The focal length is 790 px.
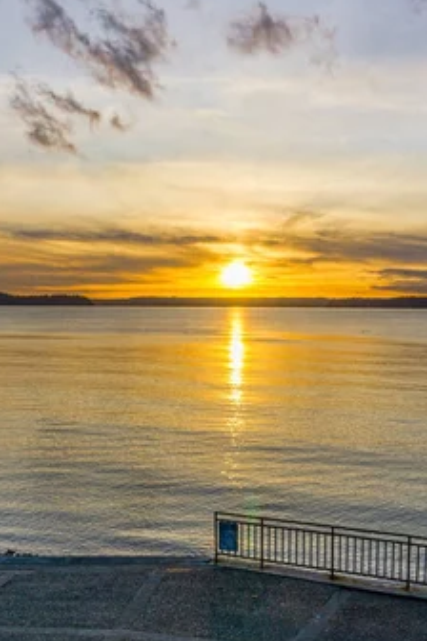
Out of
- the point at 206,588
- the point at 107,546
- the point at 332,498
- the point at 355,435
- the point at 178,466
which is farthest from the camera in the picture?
the point at 355,435

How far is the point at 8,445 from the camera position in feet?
162

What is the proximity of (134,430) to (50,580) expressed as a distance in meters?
37.7

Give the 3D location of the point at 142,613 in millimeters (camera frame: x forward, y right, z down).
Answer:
(15483, -1445, 5898)

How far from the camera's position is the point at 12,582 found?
17679 millimetres

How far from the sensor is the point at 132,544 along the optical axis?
30.3 meters

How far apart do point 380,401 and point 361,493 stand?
33.5 meters

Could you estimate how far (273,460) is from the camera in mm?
44775

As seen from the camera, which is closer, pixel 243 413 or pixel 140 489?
pixel 140 489

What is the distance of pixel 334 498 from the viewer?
3612cm

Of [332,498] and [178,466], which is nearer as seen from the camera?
[332,498]

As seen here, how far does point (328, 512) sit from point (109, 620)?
2048 cm

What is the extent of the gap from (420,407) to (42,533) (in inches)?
1608

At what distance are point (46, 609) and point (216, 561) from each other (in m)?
4.53

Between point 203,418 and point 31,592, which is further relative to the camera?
point 203,418

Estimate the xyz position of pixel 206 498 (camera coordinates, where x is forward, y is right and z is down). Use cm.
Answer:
(3653, -32, 841)

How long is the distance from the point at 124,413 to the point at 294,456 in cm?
2142

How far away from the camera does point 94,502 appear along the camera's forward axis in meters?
36.4

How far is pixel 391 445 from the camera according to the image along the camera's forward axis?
4872 cm

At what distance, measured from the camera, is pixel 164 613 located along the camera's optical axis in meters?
15.5

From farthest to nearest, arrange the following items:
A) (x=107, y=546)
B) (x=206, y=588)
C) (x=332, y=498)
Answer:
1. (x=332, y=498)
2. (x=107, y=546)
3. (x=206, y=588)

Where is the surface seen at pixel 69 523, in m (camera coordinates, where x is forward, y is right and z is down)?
(33.33, -6.14, 8.70)

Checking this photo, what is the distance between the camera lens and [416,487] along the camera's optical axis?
37.9 meters
